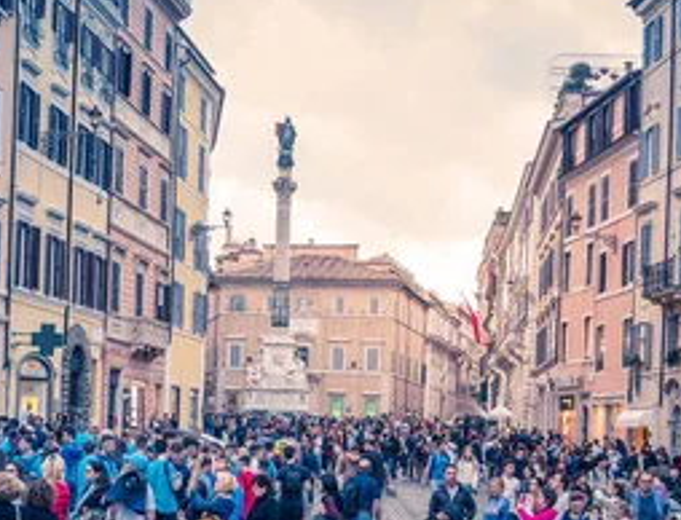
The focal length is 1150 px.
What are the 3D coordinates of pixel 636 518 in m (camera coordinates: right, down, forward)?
(4.10, 3.56, 15.40)

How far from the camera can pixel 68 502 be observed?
14.0 meters

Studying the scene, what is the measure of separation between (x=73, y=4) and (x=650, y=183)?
1895cm

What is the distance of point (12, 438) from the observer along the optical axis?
57.8 feet

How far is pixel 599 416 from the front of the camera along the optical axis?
137 ft

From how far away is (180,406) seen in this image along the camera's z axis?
46393 mm

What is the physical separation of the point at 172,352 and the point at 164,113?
9109 mm

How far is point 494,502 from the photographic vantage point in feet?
53.4

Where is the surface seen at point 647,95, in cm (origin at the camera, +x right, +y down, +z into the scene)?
(1039, -554, 3905)

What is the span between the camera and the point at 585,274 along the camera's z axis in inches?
1775

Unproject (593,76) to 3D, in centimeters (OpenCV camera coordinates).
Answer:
(1174, -841, 5360)

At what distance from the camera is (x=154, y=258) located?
4363 centimetres

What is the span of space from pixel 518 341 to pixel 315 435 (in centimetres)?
3996

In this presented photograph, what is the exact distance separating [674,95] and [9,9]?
1981 cm

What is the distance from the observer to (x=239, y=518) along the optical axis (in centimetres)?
1542

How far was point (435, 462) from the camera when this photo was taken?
2291cm
